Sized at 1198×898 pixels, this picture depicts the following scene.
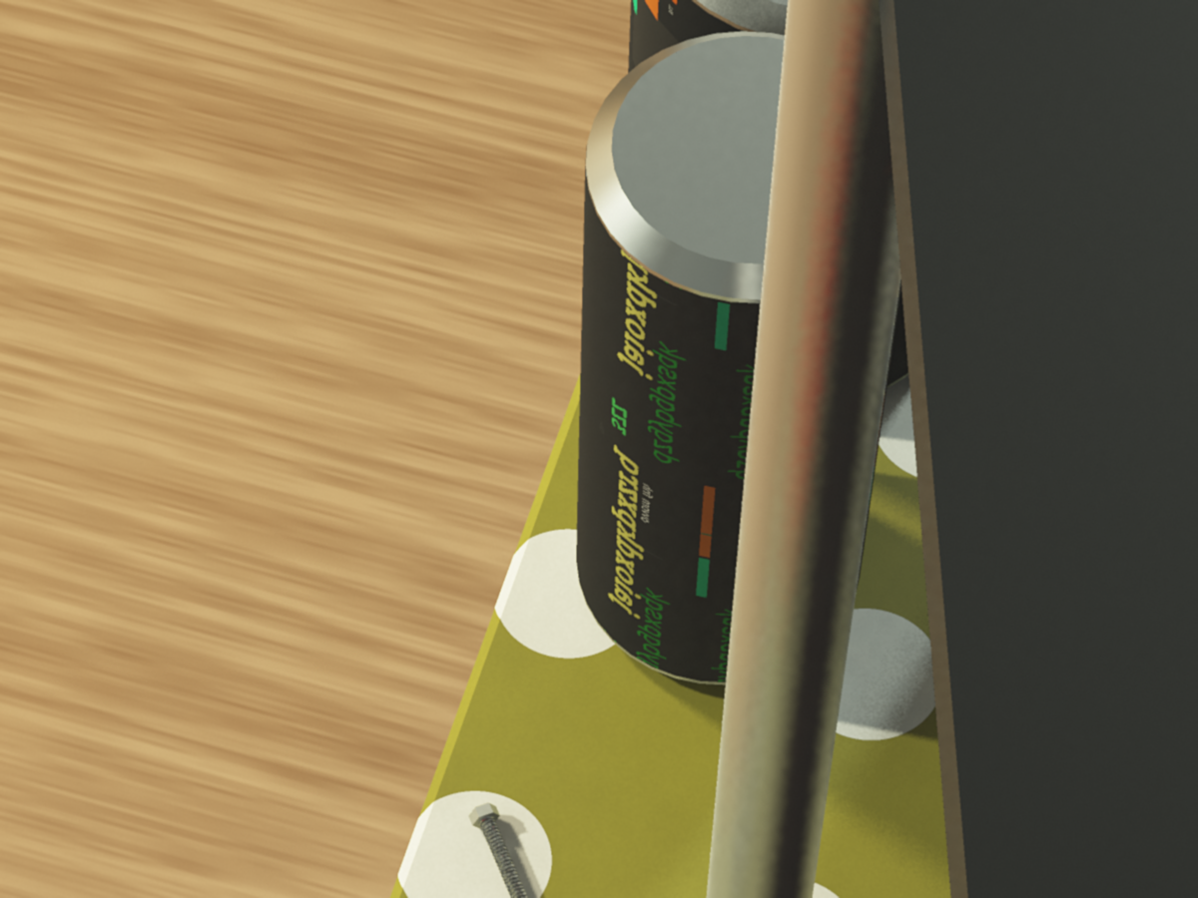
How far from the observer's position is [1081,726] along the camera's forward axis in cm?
38.2

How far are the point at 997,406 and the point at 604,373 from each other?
26.9 cm

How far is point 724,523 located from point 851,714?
0.220 ft

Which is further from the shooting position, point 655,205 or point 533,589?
point 533,589

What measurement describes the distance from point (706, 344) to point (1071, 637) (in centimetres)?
25.5

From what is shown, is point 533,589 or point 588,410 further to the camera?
point 533,589

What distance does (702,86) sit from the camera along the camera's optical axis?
2.111 ft

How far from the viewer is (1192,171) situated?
0.417m

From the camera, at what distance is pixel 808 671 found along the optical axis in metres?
0.581

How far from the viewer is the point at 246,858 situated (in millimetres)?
1424

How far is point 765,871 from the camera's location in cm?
63.6

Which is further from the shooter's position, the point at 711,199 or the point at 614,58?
the point at 614,58

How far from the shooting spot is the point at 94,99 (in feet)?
5.254

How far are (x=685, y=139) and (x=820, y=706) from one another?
10.0cm

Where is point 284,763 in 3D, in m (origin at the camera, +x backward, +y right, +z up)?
(-1.445, -0.114, -0.114)

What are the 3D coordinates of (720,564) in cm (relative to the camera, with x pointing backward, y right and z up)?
(-69.6, 2.1, -2.0)

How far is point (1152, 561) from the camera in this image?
1.287 feet
